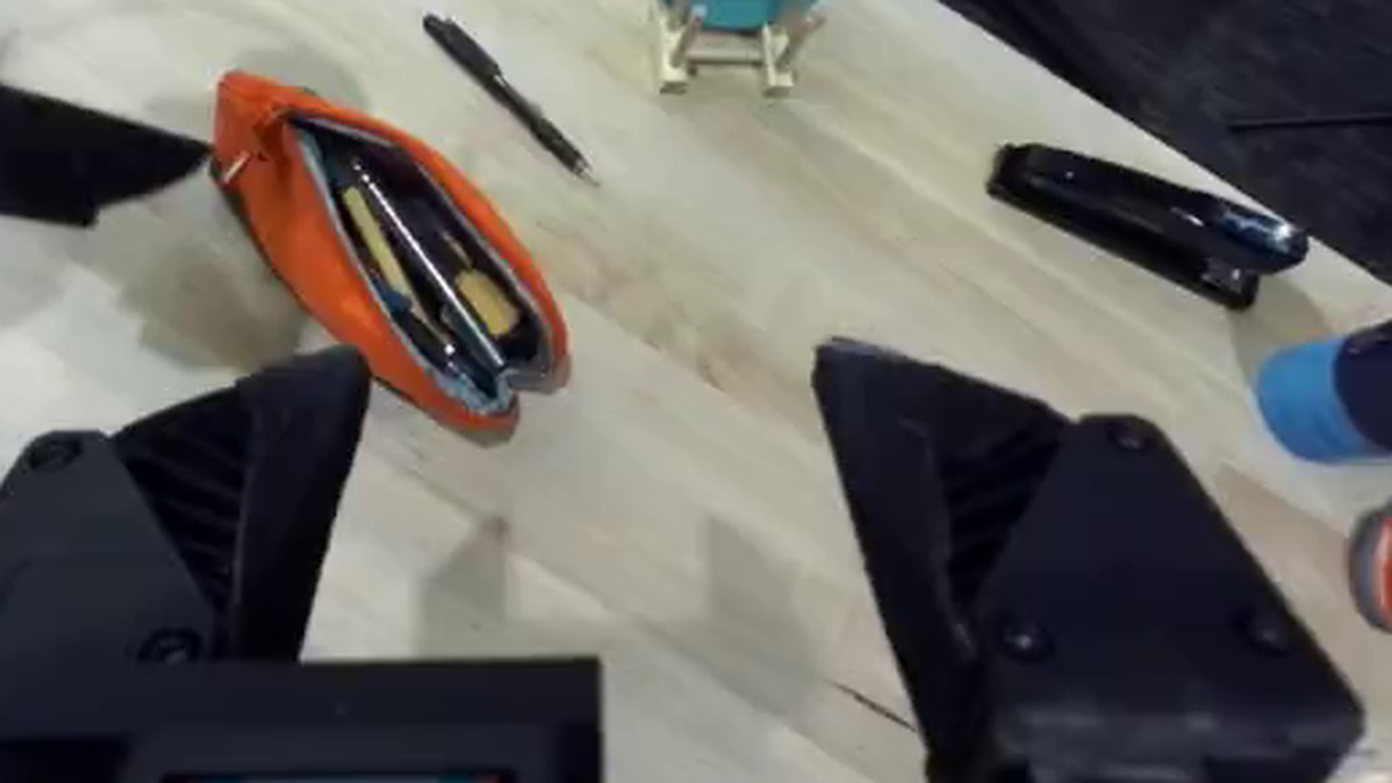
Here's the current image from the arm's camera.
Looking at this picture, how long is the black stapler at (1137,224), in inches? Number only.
6.8
